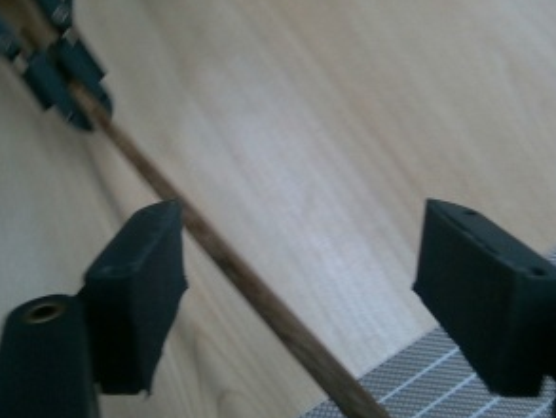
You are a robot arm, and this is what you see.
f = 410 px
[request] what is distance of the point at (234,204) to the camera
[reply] approx. 21.0 centimeters
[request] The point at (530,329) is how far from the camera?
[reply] approx. 6.9 centimeters
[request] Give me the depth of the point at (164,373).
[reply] approx. 18.0 centimeters
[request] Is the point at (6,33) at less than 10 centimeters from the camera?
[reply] no
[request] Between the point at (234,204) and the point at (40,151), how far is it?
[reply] approx. 10.8 centimeters
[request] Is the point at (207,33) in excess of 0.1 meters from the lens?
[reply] yes
